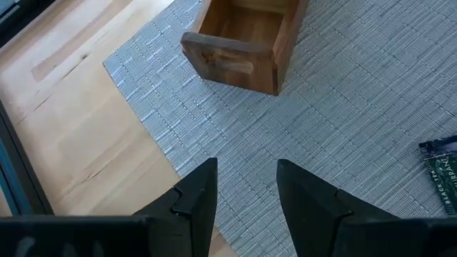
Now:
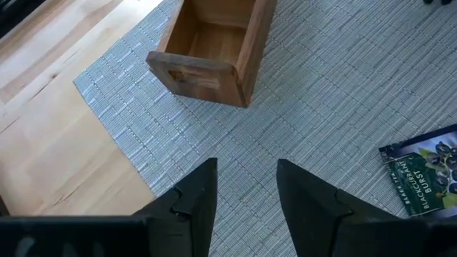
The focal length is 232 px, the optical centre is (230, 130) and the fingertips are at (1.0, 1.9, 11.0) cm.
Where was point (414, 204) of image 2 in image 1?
[454, 204]
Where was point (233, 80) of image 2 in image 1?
[269, 64]
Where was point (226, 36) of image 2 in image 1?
[258, 20]
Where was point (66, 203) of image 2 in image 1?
[93, 181]
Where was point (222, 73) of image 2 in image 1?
[259, 57]
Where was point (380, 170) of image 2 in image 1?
[418, 167]
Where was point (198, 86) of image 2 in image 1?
[230, 71]
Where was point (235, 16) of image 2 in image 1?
out of view
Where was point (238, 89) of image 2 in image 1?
[272, 75]
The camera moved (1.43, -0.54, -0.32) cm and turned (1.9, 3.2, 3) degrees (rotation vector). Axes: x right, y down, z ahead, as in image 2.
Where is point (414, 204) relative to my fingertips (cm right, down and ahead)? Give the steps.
Match in image 1: (454, 204)
Lens distortion: small
With the camera's turn undone = (454, 204) rotated by (-1.9, -3.2, -3) degrees = (436, 198)
Shift in x = 436 - 414 = 22 px
Pixels from centre = 436 - 230 = 206 px
Depth = (focal length * move right - pixels from centre * move ahead) / shift = (232 * 1.43 - 206 * (-0.32)) / 22 = (331.76 - (-65.92)) / 22 = 397.68 / 22 = 18.1 cm
Right of the camera ~ 14.6 cm
Down from the camera ~ 5.8 cm
From the fingertips = (right, down, depth) - fingertips = (14.6, 5.8, 18.1) - (1.0, 1.9, 11.0) = (13.6, 3.9, 7.1) cm
Between the fingers? no
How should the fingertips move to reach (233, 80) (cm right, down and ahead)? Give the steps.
Match in image 1: (269, 64)
Lens distortion: small
With the camera's turn undone = (269, 64) rotated by (-1.9, -3.2, -3) degrees = (252, 71)
Shift in x = 252 - 233 = 19 px
Pixels from centre = 252 - 230 = 22 px
Depth = (focal length * move right - pixels from centre * move ahead) / shift = (232 * 1.43 - 22 * (-0.32)) / 19 = (331.76 - (-7.04)) / 19 = 338.8 / 19 = 17.8 cm
Right of the camera = (x - centre x) * depth / focal length = (233 - 230) * 17.8 / 232 = 0.2 cm
Down from the camera = (y - centre y) * depth / focal length = (80 - 130) * 17.8 / 232 = -3.8 cm
From the fingertips = (right, down, depth) - fingertips = (0.2, -3.8, 17.8) - (1.0, 1.9, 11.0) = (-0.8, -5.7, 6.8) cm
Between the fingers? no
